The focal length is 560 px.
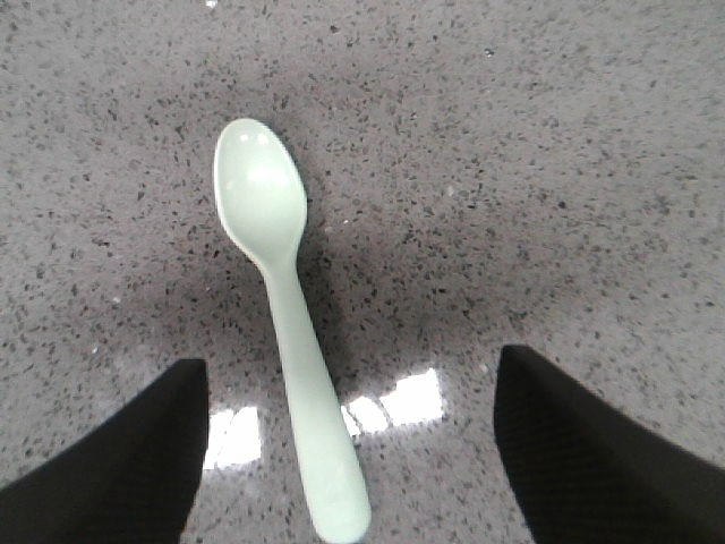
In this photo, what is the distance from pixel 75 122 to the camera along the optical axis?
0.213 m

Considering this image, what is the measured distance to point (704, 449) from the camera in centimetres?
22.2

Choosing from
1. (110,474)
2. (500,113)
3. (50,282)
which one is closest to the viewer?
(110,474)

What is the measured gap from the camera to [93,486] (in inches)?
2.79

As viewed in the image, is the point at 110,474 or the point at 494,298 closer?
the point at 110,474

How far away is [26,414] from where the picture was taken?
0.663 feet

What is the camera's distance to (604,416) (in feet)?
0.290

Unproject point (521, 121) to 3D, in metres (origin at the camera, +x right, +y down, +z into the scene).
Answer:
(0.070, -0.051, 0.228)

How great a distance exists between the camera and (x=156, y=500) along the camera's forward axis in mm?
76

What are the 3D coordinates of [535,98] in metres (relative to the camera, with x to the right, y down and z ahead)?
(0.076, -0.061, 0.230)

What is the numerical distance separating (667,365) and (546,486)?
0.173 metres

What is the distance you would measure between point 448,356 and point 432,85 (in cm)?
10.8

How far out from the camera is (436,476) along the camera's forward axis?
21.3 centimetres

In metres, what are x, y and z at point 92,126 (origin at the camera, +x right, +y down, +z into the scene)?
(-0.097, -0.046, 0.213)

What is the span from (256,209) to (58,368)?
0.301 feet

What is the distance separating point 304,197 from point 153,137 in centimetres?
6.3

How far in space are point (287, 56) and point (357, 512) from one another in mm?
174

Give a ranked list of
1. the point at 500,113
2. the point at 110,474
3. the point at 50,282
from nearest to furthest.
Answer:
the point at 110,474 < the point at 50,282 < the point at 500,113

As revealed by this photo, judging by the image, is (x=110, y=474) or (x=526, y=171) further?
(x=526, y=171)

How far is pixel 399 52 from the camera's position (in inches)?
8.93

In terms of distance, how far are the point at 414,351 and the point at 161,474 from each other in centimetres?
14.7

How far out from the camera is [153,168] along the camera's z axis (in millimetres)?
214

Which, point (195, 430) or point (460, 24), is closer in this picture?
point (195, 430)
